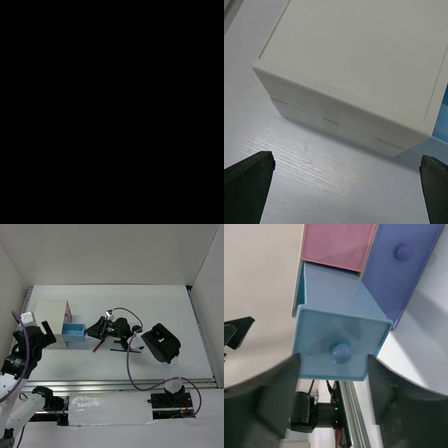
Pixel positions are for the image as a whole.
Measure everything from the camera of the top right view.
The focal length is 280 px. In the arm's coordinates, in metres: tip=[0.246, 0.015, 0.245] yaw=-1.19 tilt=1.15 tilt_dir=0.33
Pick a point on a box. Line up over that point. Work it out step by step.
Box: pixel (370, 37)
Spot straight below the gripper: (331, 186)
Error right in the image ≈ 0.027 m
Error up in the image ≈ 0.126 m
Image right, in the arm's axes = (cos(yaw), sin(yaw)) = (cos(-1.19), sin(-1.19)) = (0.372, -0.928)
Image up, in the arm's axes = (-sin(yaw), cos(yaw)) = (0.928, 0.372)
Move = error right · image right + error up · image up = 0.027 · (0.372, -0.928) + 0.126 · (0.928, 0.372) = (0.127, 0.022) m
Goal = tip + move = (0.246, 0.015) + (0.127, 0.022) = (0.373, 0.037) m
Length of the move = √(0.127² + 0.022²) = 0.129 m
Lined up before the move (within 0.02 m)? 0.129 ≥ 0.02, so no
